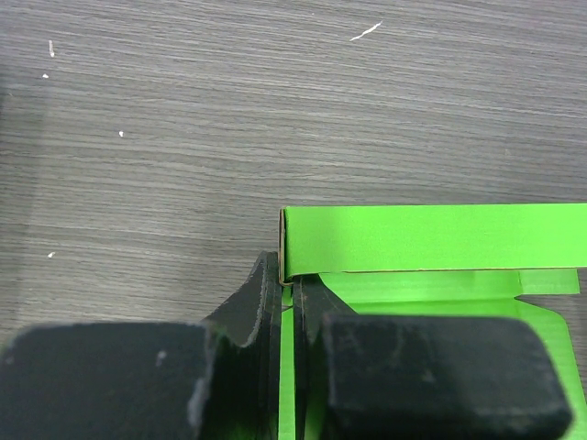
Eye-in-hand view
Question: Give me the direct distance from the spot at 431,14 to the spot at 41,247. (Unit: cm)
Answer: 26.5 cm

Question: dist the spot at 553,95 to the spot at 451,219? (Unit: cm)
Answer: 17.6 cm

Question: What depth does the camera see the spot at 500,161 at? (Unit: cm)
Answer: 21.1 cm

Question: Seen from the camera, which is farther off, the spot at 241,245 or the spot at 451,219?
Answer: The spot at 241,245

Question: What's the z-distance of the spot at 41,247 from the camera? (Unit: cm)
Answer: 18.0 cm

